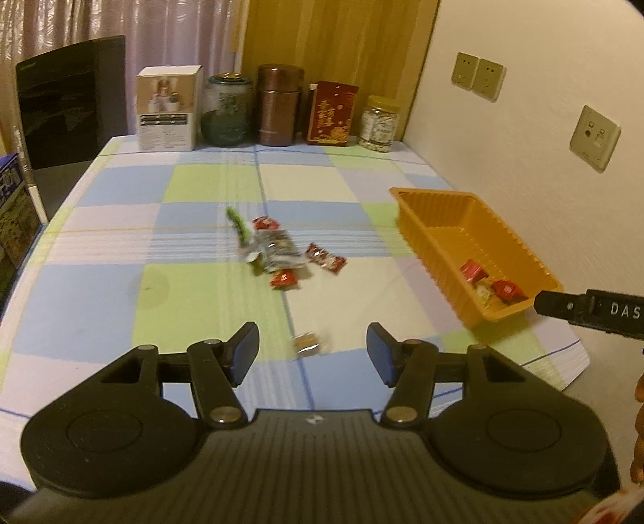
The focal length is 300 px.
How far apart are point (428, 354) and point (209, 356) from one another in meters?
0.072

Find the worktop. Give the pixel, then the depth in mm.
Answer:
[201,282], 346 mm

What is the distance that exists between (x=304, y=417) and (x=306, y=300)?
0.295 meters

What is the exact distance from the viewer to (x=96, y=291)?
29.7 cm

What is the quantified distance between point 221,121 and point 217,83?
0.296 feet

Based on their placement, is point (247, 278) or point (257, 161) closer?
point (247, 278)

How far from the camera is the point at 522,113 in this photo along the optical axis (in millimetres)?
444

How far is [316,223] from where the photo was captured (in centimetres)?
47.5

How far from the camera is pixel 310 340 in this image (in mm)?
305

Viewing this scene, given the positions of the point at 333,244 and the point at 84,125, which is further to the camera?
the point at 84,125

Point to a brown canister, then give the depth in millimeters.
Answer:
(279, 105), 625 millimeters

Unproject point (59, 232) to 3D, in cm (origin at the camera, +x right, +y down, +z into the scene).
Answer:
(-40.7, -3.6, 35.3)

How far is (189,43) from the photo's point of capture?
3.647 ft

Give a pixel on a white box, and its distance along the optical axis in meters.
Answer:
(168, 108), 0.528 meters

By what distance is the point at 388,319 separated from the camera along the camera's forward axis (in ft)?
1.141

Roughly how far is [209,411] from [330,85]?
708mm

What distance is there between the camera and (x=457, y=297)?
35.1cm

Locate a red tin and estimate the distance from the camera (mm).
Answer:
[331, 114], 673 mm

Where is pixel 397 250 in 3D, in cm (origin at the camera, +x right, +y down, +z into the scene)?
(13.1, -0.8, 45.6)

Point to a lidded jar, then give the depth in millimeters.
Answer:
(380, 123), 712 millimeters

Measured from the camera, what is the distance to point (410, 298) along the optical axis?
38.0 cm

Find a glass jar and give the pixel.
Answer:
(227, 109)

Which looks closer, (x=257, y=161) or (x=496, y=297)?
(x=496, y=297)
